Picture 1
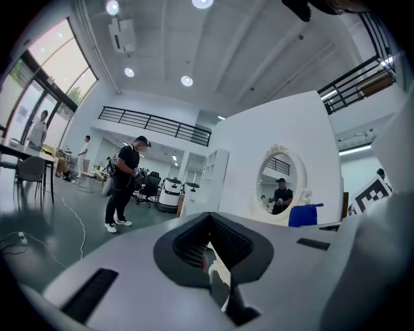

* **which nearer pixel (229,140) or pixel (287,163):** pixel (287,163)
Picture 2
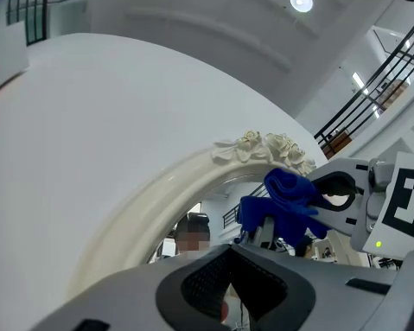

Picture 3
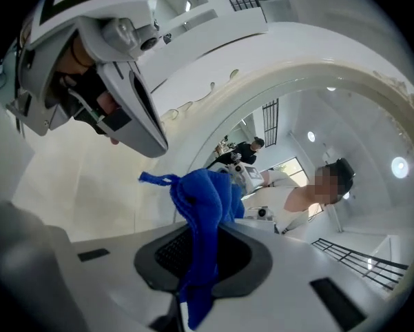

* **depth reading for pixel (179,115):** 22 cm
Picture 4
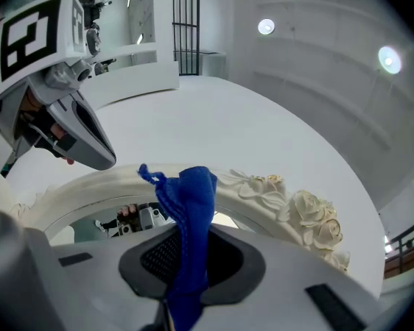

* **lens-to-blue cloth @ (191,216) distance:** 8 cm
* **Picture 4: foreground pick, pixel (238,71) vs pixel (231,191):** pixel (231,191)
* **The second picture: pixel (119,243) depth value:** 9 cm
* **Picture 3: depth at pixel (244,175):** 28 cm
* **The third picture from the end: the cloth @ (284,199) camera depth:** 14 cm
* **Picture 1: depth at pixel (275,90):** 327 cm
